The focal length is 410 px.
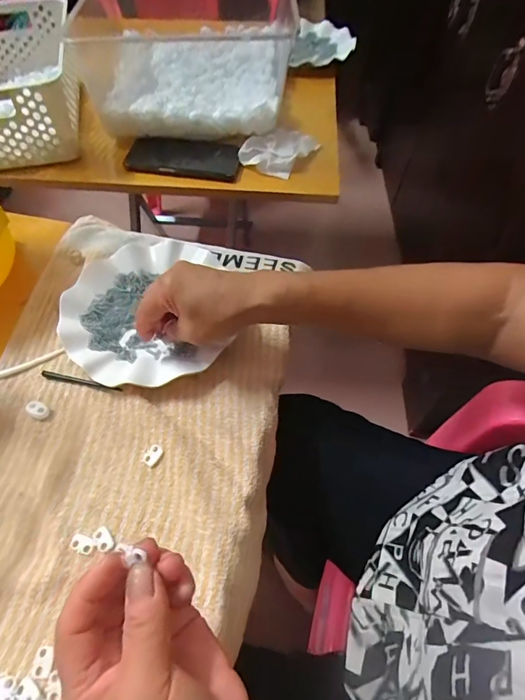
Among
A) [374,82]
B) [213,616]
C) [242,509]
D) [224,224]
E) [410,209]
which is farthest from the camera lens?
[224,224]

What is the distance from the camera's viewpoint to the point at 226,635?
0.280m

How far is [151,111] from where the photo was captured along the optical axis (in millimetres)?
591

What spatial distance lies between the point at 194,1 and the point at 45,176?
76.6 centimetres

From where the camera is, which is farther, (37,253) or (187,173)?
(187,173)

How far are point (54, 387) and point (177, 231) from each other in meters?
0.909

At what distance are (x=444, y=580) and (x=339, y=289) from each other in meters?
0.215

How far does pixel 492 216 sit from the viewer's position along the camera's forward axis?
1177mm

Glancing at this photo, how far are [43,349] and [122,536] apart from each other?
8.56 inches

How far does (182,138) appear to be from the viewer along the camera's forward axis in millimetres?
621

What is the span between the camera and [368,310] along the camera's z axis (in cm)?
34.8

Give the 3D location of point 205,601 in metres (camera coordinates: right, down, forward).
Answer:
(-0.043, 0.185, 0.290)

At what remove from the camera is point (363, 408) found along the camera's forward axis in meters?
0.974

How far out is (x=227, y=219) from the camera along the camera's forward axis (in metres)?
1.307

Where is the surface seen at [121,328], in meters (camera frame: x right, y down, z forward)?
(-0.149, -0.022, 0.421)

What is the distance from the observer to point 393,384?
94.5cm

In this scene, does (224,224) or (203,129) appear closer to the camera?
(203,129)

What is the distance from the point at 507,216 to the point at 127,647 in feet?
4.338

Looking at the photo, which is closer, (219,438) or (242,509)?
(242,509)

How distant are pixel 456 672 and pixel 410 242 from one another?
4.124 ft

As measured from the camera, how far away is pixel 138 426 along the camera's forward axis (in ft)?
1.188

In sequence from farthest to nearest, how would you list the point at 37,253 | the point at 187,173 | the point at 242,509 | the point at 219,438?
1. the point at 187,173
2. the point at 37,253
3. the point at 219,438
4. the point at 242,509

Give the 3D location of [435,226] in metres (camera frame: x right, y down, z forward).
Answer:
(0.492, -0.350, 1.238)
